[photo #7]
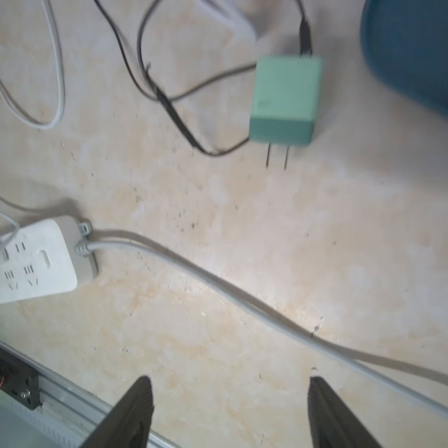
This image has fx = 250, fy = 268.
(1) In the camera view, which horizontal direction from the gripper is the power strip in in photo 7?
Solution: left
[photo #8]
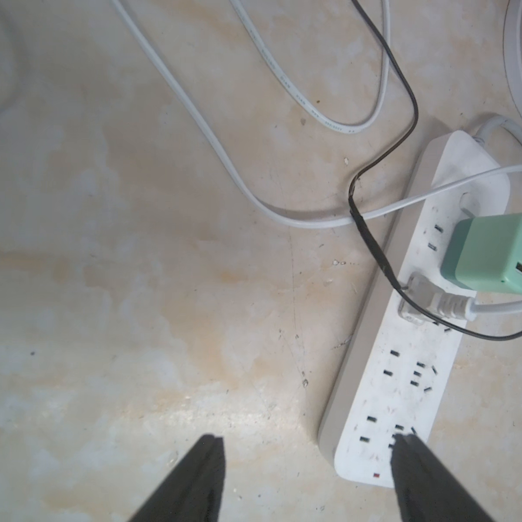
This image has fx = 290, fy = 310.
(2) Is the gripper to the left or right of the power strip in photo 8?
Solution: left
